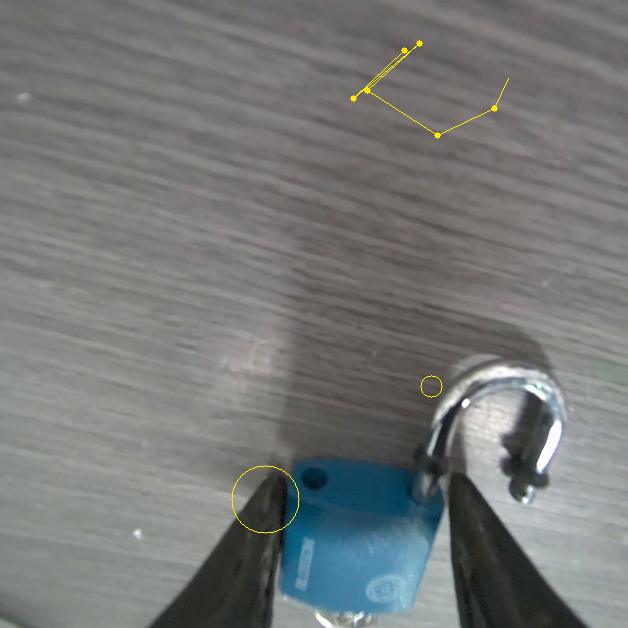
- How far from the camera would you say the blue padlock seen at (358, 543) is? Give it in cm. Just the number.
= 8.1
